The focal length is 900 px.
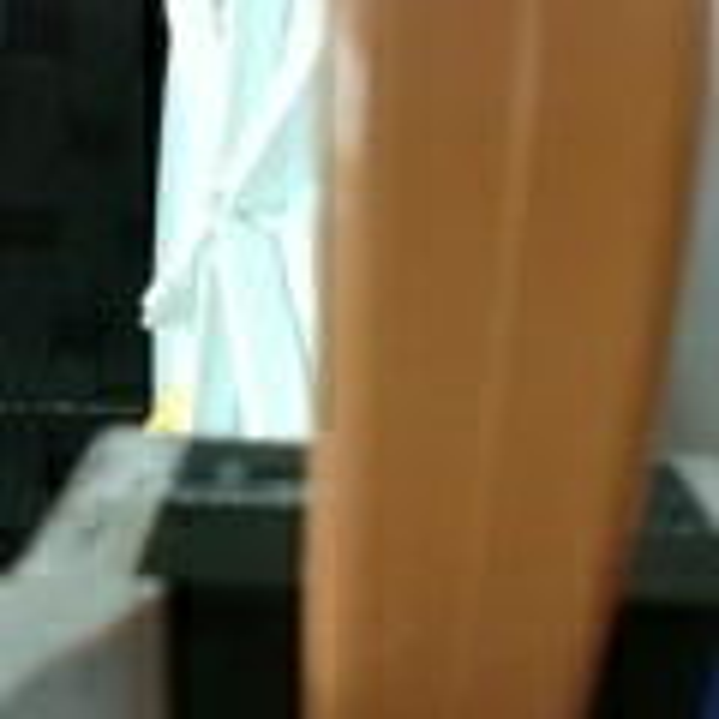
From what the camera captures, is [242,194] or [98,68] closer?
[242,194]

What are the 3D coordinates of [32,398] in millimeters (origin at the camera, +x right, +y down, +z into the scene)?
(-249, 7, 641)

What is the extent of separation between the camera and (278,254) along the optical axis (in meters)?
0.178

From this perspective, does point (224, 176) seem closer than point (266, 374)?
No

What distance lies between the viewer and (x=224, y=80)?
184 millimetres

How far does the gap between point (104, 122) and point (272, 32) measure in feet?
1.453

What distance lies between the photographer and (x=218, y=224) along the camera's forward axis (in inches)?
7.36

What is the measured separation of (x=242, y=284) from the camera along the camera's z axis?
0.171 metres

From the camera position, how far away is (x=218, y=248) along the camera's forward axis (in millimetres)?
184

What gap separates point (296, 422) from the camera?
0.498ft

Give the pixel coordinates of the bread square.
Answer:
(500, 362)

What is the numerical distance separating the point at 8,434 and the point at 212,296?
1.657 feet

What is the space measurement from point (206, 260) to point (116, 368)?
48.2cm

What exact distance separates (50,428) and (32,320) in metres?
0.080

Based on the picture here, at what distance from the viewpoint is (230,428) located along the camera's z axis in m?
0.206

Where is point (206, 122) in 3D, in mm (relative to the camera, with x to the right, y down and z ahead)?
(-40, -58, 200)

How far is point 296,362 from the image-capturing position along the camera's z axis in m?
0.161
